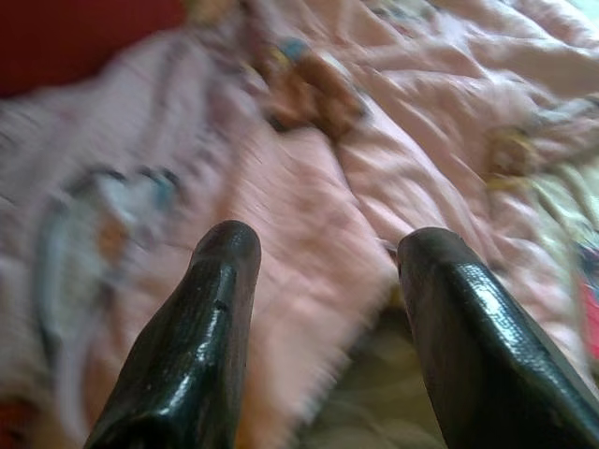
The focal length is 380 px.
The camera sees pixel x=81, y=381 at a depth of 253 millimeters.
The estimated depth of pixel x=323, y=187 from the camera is 285 millimeters.
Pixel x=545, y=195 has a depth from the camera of 402 millimeters.
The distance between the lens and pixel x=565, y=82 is 504 millimeters.
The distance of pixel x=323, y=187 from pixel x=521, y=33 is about 616 millimeters.
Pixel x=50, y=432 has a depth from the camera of 249 millimeters.
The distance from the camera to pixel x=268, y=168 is 309 millimeters.
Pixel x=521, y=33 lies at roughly 660 millimeters from the camera.
